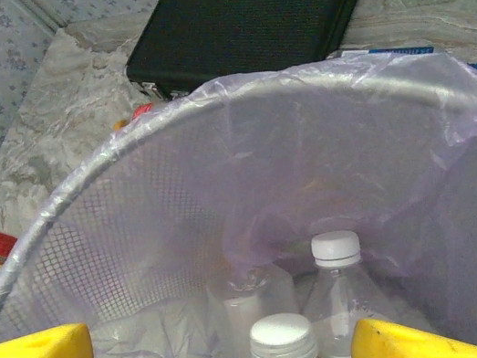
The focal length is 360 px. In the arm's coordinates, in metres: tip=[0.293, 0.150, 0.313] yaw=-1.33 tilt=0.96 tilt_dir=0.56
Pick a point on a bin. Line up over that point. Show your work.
Bin: at (135, 222)
Going straight down, the gripper lands at: (323, 356)
Error right in the image ≈ -0.074 m
Error up in the image ≈ 0.068 m
Image right, in the arm's axes = (cos(yaw), sin(yaw)) = (cos(-1.33), sin(-1.33)) = (0.238, -0.971)
Image up, in the arm's axes = (-sin(yaw), cos(yaw)) = (0.971, 0.238)
Move = error right × image right + error up × image up = -0.074 × (0.238, -0.971) + 0.068 × (0.971, 0.238) = (0.048, 0.088) m
Target = tip + move = (0.293, 0.150) + (0.048, 0.088) = (0.341, 0.238) m
Length of the move = √(0.048² + 0.088²) = 0.100 m
Lined up to begin with (within 0.02 m)? 0.100 ≥ 0.02, so no
